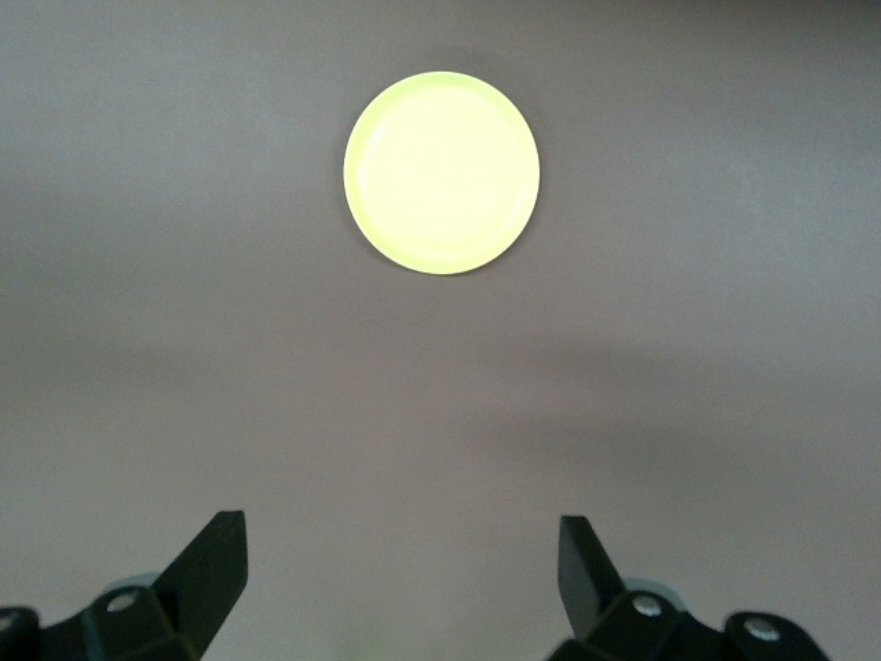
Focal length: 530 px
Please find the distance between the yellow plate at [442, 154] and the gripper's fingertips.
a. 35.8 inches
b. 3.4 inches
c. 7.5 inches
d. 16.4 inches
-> d
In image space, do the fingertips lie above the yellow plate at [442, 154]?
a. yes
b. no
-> b
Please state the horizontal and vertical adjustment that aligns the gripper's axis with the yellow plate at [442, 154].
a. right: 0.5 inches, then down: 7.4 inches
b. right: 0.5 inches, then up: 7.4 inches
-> b
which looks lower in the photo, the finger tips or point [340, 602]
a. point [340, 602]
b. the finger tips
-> a
